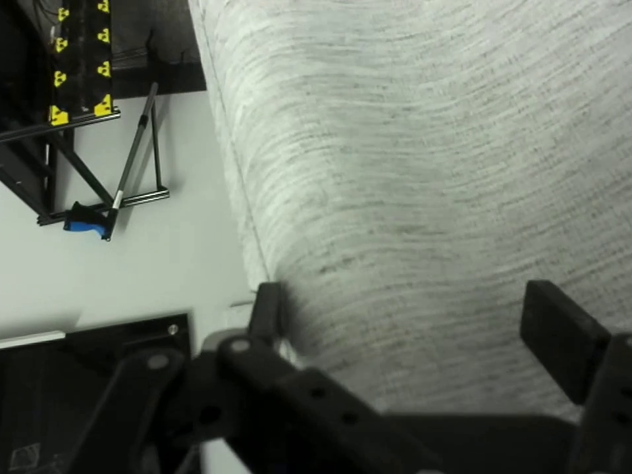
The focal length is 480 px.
So how far away from us is the point at x=93, y=86 in this picture? Roughly is fine. Write numbers in words.
One hundred twenty-two centimetres

Which would the camera see as farther away: the point at x=592, y=130 or the point at x=57, y=206?
The point at x=57, y=206

closer one? the point at x=414, y=44 / the point at x=557, y=382
The point at x=557, y=382

In three-dimensional space, how far apart are the point at x=592, y=130 and the point at x=561, y=70? Roughly is fine. Write numbers in words.
Three centimetres

Please estimate how far the point at x=93, y=86 lies from the point at x=414, y=44. Roughly is fine. Write numbers in words.
One hundred twenty-one centimetres

